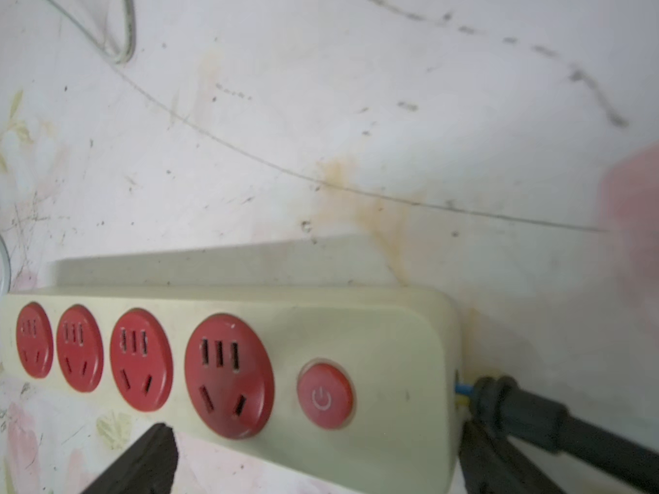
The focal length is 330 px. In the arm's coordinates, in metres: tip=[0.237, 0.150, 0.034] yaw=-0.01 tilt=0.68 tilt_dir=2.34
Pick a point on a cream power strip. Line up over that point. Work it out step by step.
Cream power strip: at (310, 377)
Going straight down, the gripper lands at: (315, 436)
Gap right in the image ≈ 0.002 m
Gap up in the image ≈ 0.018 m
Image right, in the arm's axes = (cos(yaw), sin(yaw)) = (cos(-0.01), sin(-0.01)) = (1.000, -0.010)
Image up, in the arm's axes = (-sin(yaw), cos(yaw)) = (0.010, 1.000)
Move = gap right × image right + gap up × image up = 0.002 × (1.000, -0.010) + 0.018 × (0.010, 1.000) = (0.002, 0.018) m
Target = tip + move = (0.237, 0.150) + (0.002, 0.018) = (0.239, 0.168) m
Distance to move = √(0.002² + 0.018²) = 0.018 m
Lined up before the move (within 0.02 m)? 0.018 < 0.02, so yes
